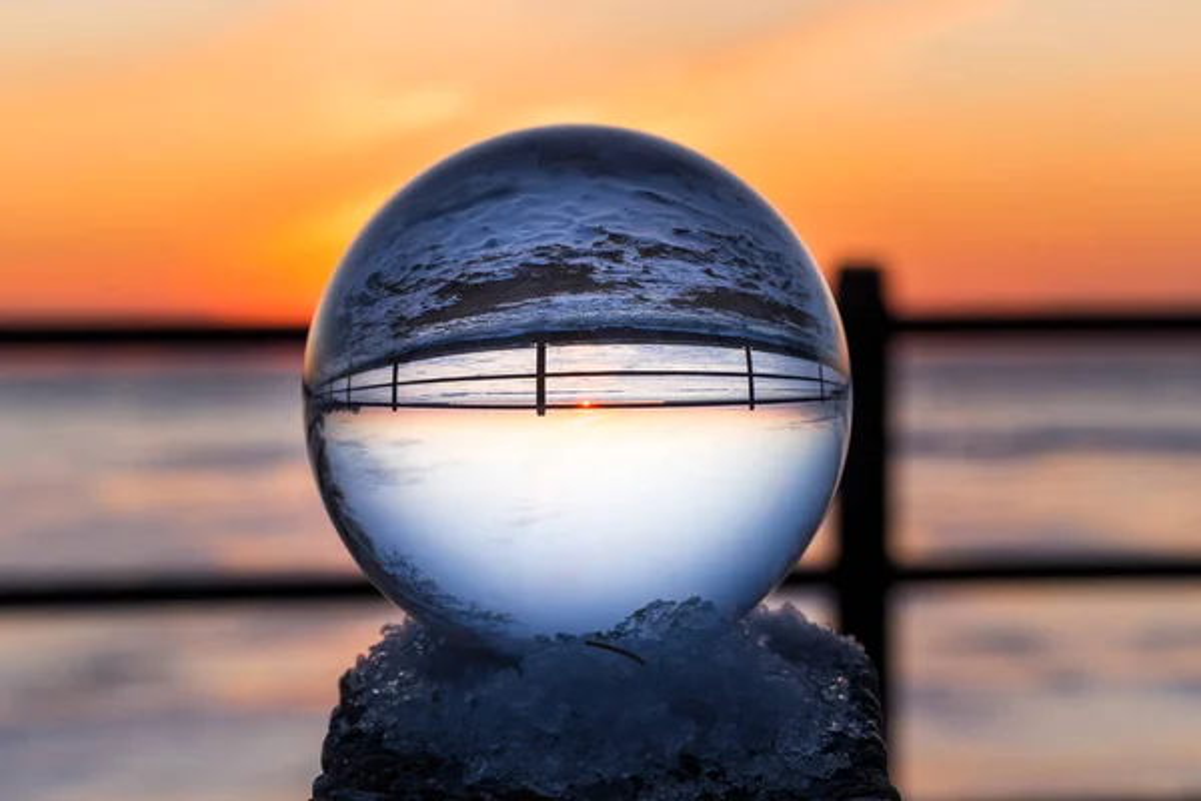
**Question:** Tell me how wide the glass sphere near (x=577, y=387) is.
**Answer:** 3.1 in

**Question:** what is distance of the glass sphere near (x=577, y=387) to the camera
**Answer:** 12.4 in

